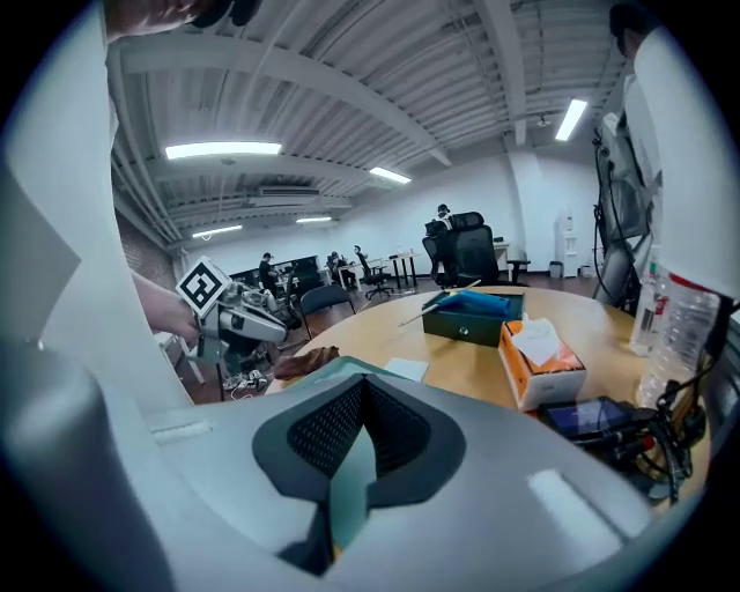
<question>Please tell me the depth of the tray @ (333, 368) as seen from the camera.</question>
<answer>roughly 37.3 centimetres</answer>
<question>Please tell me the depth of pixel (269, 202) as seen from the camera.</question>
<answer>roughly 373.4 centimetres</answer>
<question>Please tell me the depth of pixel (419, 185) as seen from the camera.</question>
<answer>roughly 388.1 centimetres</answer>
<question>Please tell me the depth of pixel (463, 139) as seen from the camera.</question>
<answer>roughly 264.4 centimetres</answer>
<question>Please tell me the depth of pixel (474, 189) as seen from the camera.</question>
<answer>roughly 314.0 centimetres</answer>
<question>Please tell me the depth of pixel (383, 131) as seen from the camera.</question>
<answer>roughly 239.2 centimetres</answer>
